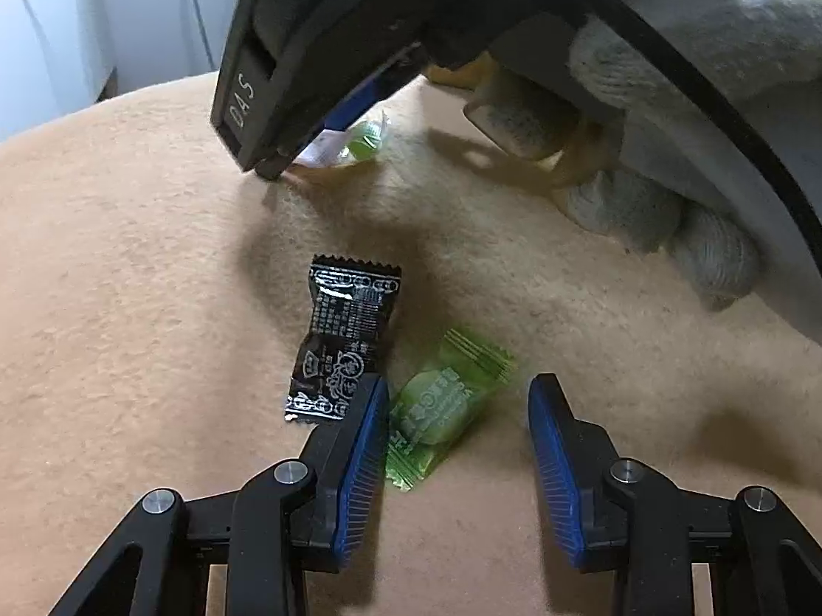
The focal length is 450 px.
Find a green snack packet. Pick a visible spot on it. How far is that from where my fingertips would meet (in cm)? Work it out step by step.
Where the fingertips would meet: pixel (459, 387), depth ≈ 13.1 cm
Green snack packet: pixel (432, 409), depth ≈ 12.1 cm
Forward = object depth - fingertip depth = 12.1 - 13.1 = -1.0 cm
Right of the fingertips ≈ -0.7 cm
Down from the fingertips ≈ 0.4 cm
Straight-line distance = sqrt(forward^2 + right^2 + down^2) = sqrt((-1.0)^2 + (-0.7)^2 + 0.4^2) = 1.3 cm
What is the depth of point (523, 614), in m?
0.093
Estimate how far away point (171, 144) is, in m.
0.184
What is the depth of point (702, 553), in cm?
6.3
